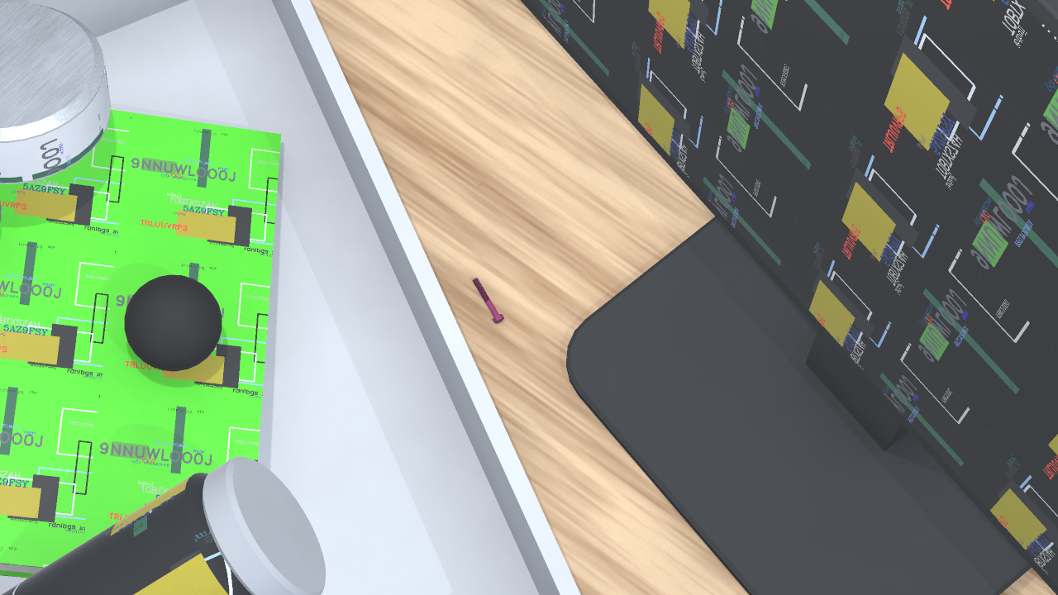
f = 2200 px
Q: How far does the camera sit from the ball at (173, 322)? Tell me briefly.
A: I'd estimate 0.952 m.
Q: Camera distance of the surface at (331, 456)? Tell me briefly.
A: The camera is 1.024 m from the surface at (331, 456).
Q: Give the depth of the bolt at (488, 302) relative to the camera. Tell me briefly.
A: Looks like 1.046 m.
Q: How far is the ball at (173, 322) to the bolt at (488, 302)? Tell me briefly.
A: Close to 0.164 m.
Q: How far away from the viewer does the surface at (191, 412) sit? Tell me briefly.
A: Roughly 0.979 m from the viewpoint.
